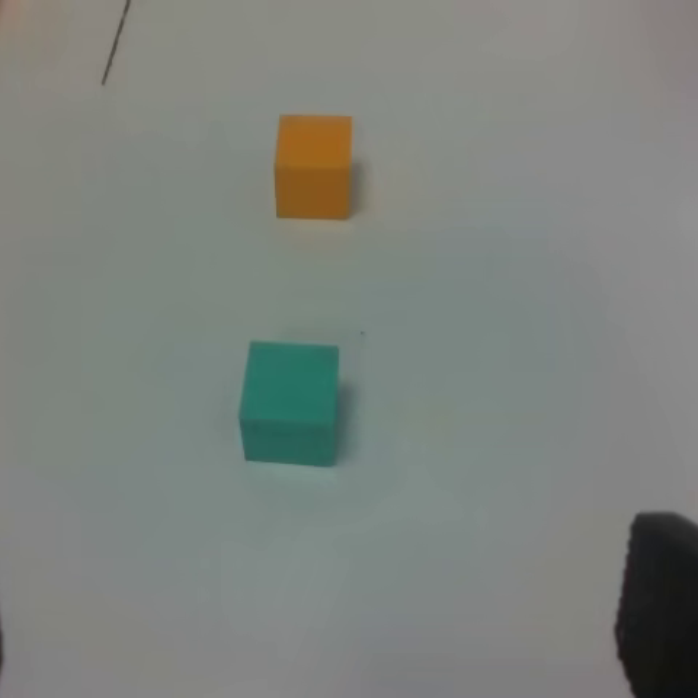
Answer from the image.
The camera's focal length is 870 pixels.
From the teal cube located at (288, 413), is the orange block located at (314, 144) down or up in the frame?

Up

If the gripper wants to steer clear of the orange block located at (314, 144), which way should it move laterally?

Left

